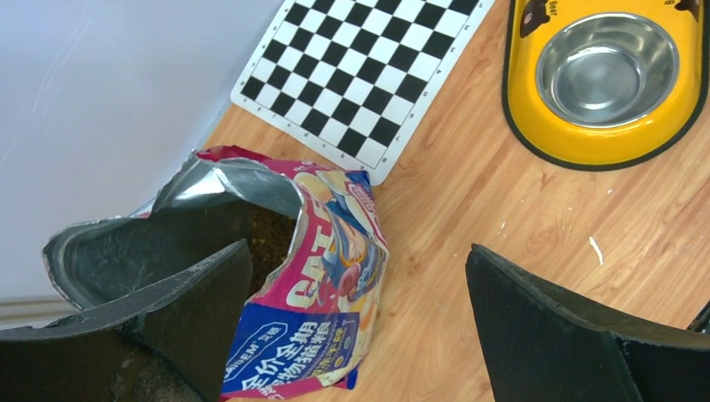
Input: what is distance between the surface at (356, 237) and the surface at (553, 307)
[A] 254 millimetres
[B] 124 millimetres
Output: [A] 254 millimetres
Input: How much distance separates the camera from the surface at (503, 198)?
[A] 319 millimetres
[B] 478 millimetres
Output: [B] 478 millimetres
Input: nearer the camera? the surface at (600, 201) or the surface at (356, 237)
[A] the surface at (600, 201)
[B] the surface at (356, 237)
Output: [B] the surface at (356, 237)
